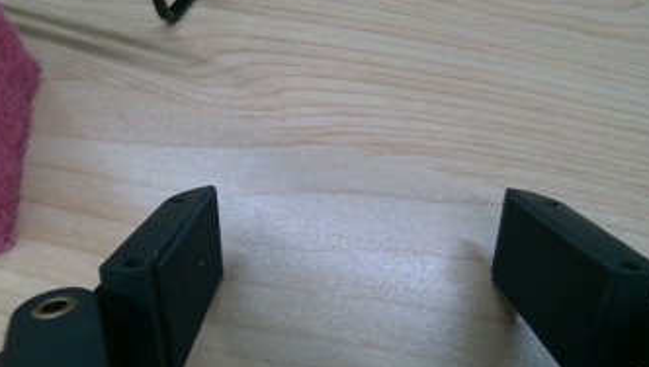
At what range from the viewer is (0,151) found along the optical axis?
110mm

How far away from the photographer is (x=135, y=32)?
0.15 meters

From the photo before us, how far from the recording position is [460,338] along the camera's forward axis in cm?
9.6

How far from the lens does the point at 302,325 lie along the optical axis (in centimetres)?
9.7

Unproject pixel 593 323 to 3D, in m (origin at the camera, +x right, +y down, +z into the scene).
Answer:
(0.042, 0.022, 0.065)

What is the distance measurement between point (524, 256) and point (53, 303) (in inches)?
3.24

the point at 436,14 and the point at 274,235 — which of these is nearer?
the point at 274,235

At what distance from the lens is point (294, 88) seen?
0.14m

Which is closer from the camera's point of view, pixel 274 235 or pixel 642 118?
pixel 274 235

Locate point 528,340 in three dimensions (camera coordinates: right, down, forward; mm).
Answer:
(47, 36, 96)

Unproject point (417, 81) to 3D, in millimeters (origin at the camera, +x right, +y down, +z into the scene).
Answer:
(30, -33, 138)

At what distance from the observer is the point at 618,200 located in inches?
4.59

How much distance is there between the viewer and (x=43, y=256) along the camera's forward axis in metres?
0.10

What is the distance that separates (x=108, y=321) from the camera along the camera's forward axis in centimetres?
6.3

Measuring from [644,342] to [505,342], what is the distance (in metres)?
0.04

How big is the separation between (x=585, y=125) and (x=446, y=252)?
0.210 feet

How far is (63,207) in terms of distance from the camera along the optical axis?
112 mm

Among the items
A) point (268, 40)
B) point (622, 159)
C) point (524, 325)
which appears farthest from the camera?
point (268, 40)

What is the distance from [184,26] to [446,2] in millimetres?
94

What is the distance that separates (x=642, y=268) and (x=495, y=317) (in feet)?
0.14

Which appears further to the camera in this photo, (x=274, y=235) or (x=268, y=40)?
(x=268, y=40)

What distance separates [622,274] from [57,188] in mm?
129

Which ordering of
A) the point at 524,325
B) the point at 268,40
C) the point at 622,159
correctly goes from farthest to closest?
the point at 268,40, the point at 622,159, the point at 524,325
